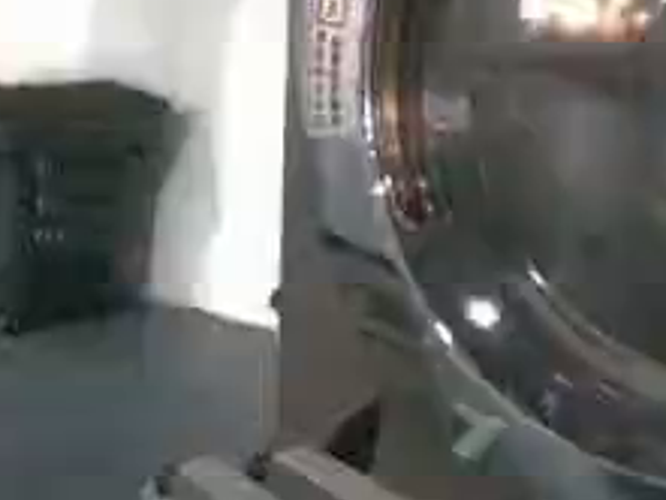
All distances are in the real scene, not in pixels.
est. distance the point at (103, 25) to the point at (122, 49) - 6.5 centimeters.
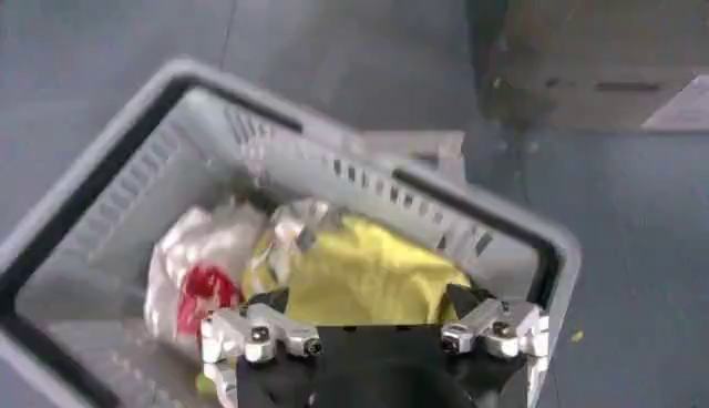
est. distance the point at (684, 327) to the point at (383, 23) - 71.6 centimeters.
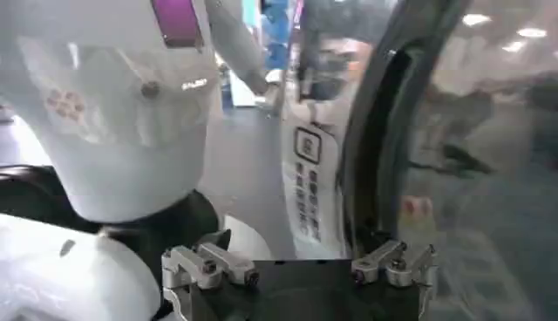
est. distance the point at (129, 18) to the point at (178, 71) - 7.0 centimeters.
